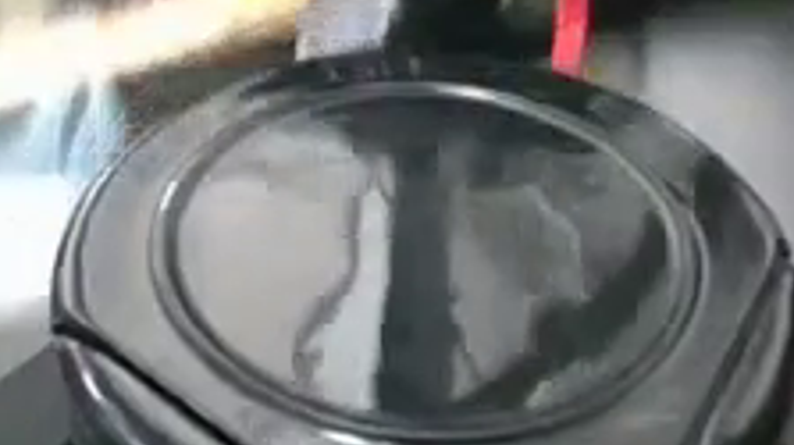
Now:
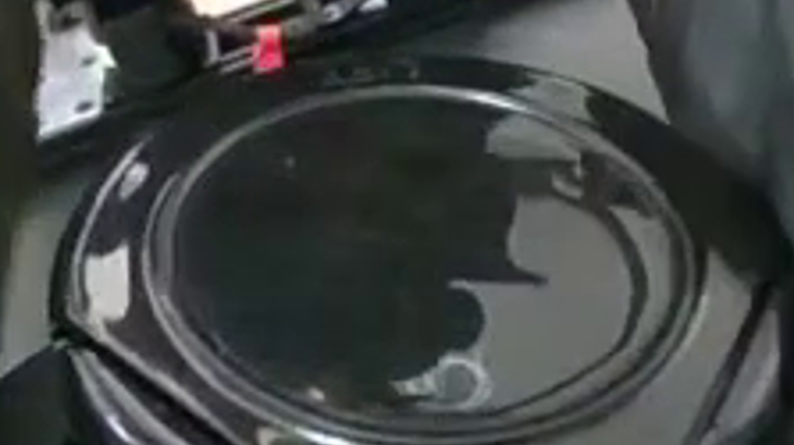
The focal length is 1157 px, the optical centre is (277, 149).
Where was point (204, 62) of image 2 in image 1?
[497, 4]
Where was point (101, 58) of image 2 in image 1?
out of view
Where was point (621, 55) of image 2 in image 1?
out of view
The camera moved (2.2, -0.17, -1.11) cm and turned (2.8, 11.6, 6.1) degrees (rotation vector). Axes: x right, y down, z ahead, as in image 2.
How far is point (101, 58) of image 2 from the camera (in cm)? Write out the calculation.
Match in image 1: out of view, so can't triangulate
Depth ≈ 64.0 cm
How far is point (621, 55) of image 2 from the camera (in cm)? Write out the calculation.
Match in image 1: out of view, so can't triangulate
Depth ≈ 51.5 cm
